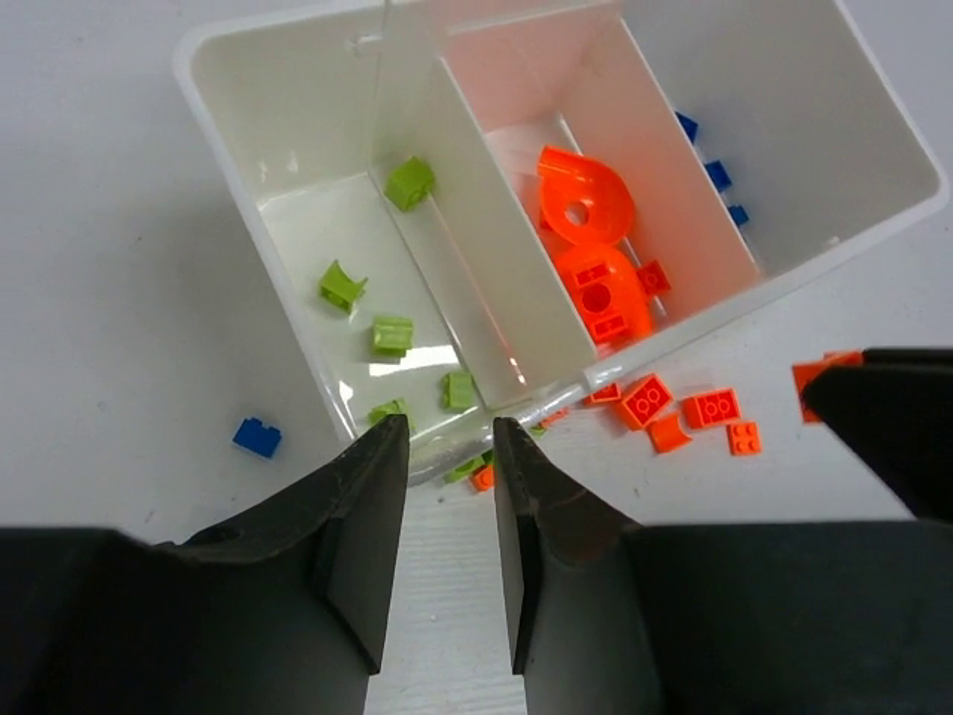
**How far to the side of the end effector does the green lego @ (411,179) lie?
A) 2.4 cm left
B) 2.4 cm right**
A

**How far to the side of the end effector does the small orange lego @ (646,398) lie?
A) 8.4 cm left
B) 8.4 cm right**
B

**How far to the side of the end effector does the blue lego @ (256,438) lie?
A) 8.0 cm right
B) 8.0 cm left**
B

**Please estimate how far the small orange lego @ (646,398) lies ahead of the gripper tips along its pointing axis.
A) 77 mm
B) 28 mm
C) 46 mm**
A

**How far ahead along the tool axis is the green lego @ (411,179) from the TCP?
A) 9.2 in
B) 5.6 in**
B

